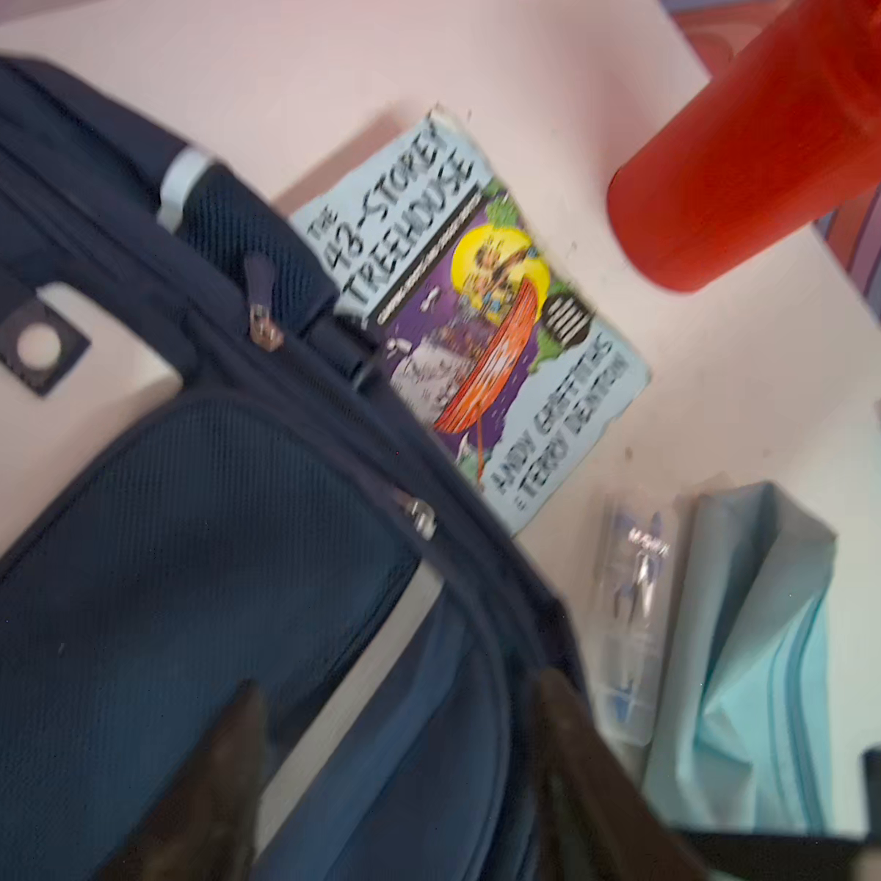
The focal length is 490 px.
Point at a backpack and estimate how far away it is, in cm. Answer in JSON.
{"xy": [59, 484], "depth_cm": 16.2}
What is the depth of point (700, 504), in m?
0.316
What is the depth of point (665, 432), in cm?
33.2
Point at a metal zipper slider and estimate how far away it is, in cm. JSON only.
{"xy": [260, 273], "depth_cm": 19.2}
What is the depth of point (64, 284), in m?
0.172
